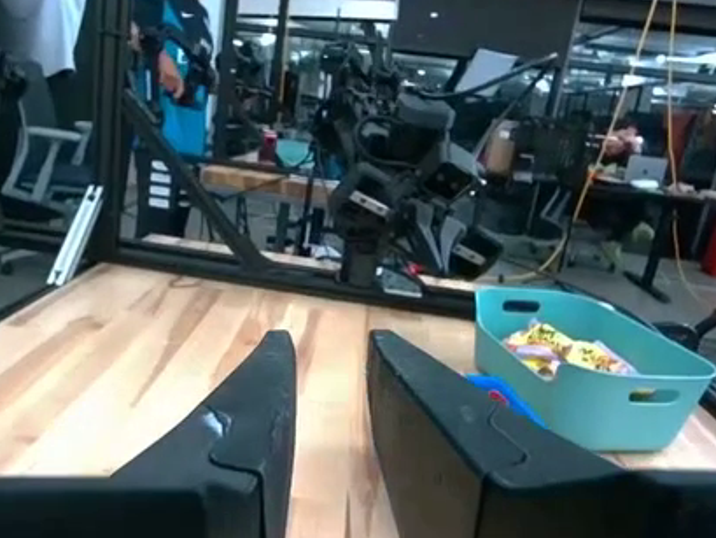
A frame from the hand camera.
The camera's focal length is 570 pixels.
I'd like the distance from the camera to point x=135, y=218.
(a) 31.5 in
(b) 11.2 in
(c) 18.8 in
a
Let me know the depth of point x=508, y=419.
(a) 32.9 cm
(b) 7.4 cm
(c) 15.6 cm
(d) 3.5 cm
b
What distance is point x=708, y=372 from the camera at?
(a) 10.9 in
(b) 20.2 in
b
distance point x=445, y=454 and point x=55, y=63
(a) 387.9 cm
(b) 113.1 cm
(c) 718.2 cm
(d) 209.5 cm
a
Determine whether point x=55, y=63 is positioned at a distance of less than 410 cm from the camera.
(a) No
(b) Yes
b
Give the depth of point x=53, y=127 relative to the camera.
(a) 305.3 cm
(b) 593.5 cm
a
